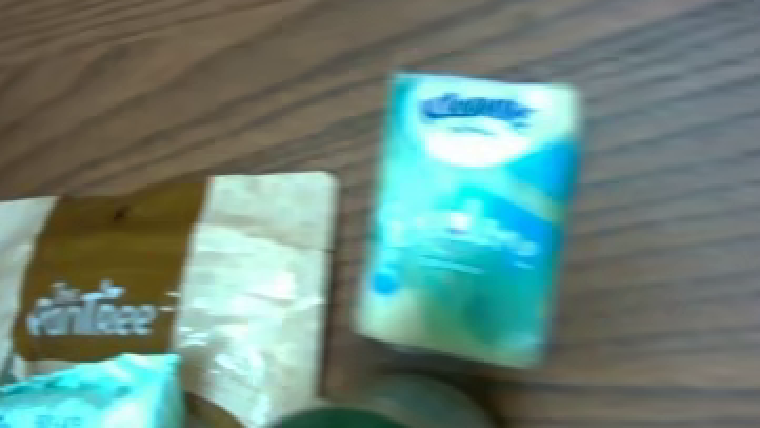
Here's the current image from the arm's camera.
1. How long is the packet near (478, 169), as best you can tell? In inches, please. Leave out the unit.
2.8
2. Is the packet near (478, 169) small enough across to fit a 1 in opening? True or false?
False.
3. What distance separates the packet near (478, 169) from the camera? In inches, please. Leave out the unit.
7.0
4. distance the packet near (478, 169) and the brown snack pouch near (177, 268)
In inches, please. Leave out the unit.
3.9
